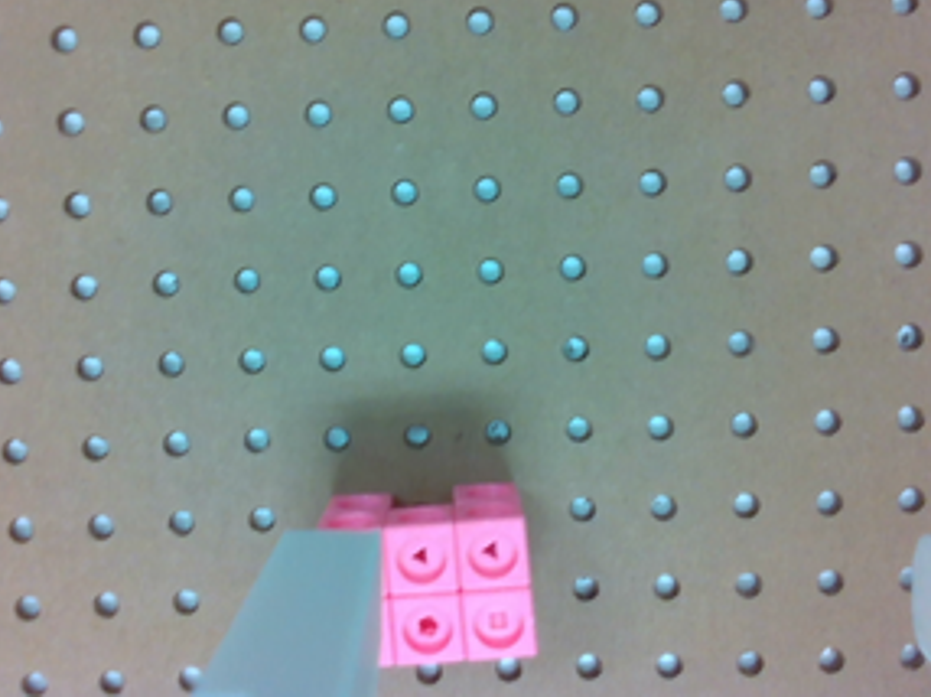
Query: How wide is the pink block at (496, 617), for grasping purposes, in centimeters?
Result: Somewhere near 1.8 centimeters.
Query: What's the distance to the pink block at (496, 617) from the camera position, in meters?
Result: Around 0.274 meters.
